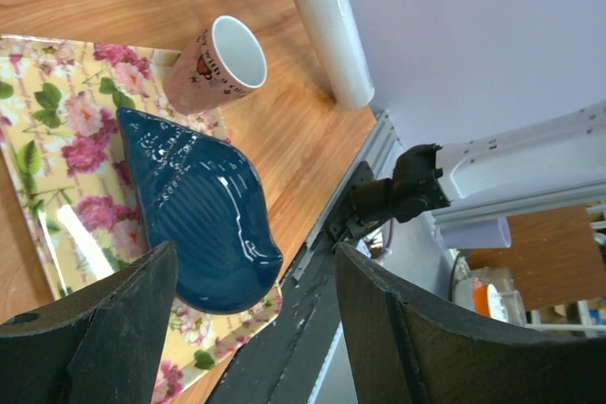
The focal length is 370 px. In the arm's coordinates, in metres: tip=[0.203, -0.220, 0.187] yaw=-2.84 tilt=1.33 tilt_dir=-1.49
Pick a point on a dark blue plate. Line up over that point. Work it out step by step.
Dark blue plate: at (206, 219)
Going straight down, the gripper lands at: (91, 287)
Error right in the image ≈ 0.088 m
Error up in the image ≈ 0.071 m
Image right, in the arm's axes = (cos(yaw), sin(yaw)) = (cos(-2.84), sin(-2.84)) = (-0.955, -0.297)
Image up, in the arm's axes = (-sin(yaw), cos(yaw)) = (0.297, -0.955)
Move = error right × image right + error up × image up = 0.088 × (-0.955, -0.297) + 0.071 × (0.297, -0.955) = (-0.063, -0.094) m
Target = tip + move = (0.203, -0.220) + (-0.063, -0.094) = (0.140, -0.314) m
Distance to move = √((-0.063)² + (-0.094)²) = 0.113 m
Lined up already (within 0.02 m)? 0.113 ≥ 0.02, so no
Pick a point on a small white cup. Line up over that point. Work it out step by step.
Small white cup: at (219, 63)
Going straight down, the gripper lands at: (91, 287)
Error right in the image ≈ 0.041 m
Error up in the image ≈ 0.179 m
Image right, in the arm's axes = (cos(yaw), sin(yaw)) = (cos(-2.84), sin(-2.84)) = (-0.955, -0.297)
Image up, in the arm's axes = (-sin(yaw), cos(yaw)) = (0.297, -0.955)
Move = error right × image right + error up × image up = 0.041 × (-0.955, -0.297) + 0.179 × (0.297, -0.955) = (0.014, -0.183) m
Target = tip + move = (0.203, -0.220) + (0.014, -0.183) = (0.217, -0.403) m
Distance to move = √(0.014² + (-0.183)²) = 0.184 m
Lined up already (within 0.02 m)? 0.184 ≥ 0.02, so no
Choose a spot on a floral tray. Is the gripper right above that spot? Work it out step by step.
Floral tray: at (13, 101)
Going straight down, the gripper lands at: (91, 287)
Error right in the image ≈ -0.080 m
Error up in the image ≈ 0.124 m
Image right, in the arm's axes = (cos(yaw), sin(yaw)) = (cos(-2.84), sin(-2.84)) = (-0.955, -0.297)
Image up, in the arm's axes = (-sin(yaw), cos(yaw)) = (0.297, -0.955)
Move = error right × image right + error up × image up = -0.080 × (-0.955, -0.297) + 0.124 × (0.297, -0.955) = (0.113, -0.095) m
Target = tip + move = (0.203, -0.220) + (0.113, -0.095) = (0.316, -0.315) m
Distance to move = √(0.113² + (-0.095)²) = 0.148 m
Lined up (within 0.02 m)? 0.148 ≥ 0.02, so no
